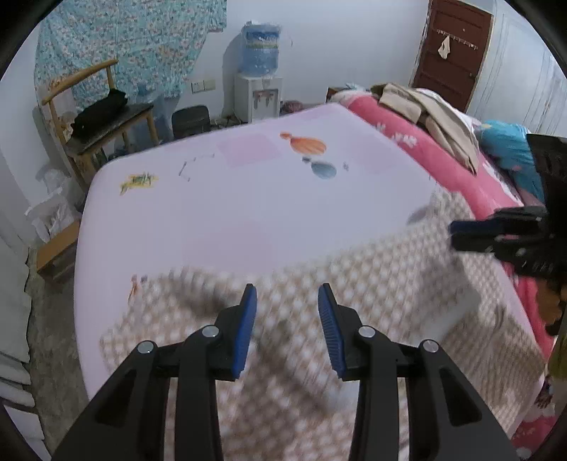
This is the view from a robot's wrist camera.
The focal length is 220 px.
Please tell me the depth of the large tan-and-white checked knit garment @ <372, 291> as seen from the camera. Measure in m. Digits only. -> 0.16
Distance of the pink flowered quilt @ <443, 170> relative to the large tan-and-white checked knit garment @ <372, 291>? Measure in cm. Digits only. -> 34
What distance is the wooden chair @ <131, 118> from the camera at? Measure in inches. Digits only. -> 24
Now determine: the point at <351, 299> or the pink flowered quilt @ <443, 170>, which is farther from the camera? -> pink flowered quilt @ <443, 170>
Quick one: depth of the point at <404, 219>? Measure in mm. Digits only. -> 262
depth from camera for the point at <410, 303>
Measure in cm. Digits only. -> 16
